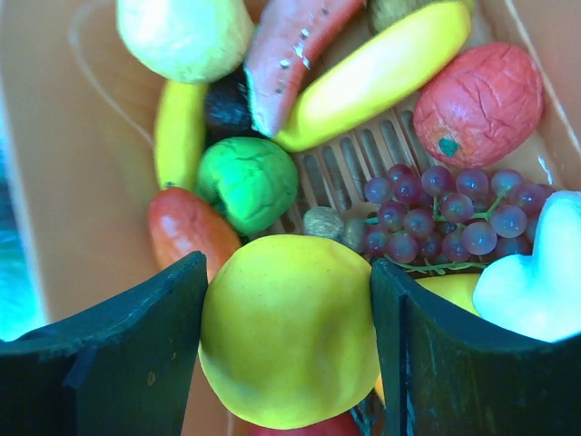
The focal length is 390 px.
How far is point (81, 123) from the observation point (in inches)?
9.57

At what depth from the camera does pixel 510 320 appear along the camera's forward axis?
188mm

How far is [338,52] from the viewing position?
26.3 cm

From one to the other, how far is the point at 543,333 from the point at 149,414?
0.172m

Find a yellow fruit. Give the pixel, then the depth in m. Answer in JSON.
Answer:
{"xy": [287, 351], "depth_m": 0.118}

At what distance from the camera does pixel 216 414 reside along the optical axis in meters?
0.241

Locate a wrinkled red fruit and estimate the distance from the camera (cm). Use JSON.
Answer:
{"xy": [482, 100], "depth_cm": 20.4}

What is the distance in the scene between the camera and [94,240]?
225 millimetres

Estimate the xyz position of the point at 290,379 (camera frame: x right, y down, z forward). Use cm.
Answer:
(0.0, 4.9, 11.8)

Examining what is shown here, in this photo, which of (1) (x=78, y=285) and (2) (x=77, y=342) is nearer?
(2) (x=77, y=342)

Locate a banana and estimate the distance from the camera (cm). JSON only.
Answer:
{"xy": [372, 68], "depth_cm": 21.9}

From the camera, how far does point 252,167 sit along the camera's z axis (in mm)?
253

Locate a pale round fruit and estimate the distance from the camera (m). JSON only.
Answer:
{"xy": [182, 32], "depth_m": 0.230}

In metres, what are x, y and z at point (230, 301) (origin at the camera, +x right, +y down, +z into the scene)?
(-0.019, 0.027, 0.125)

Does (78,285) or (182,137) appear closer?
(78,285)

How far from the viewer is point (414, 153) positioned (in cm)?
27.5

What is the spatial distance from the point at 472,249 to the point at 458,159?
0.171 feet

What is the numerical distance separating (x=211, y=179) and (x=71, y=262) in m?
0.094

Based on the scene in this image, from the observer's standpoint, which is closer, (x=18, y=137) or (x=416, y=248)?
(x=18, y=137)

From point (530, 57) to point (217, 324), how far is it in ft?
0.700

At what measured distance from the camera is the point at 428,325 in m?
0.079

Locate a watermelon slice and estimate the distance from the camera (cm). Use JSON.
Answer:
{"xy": [290, 50], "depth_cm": 25.7}
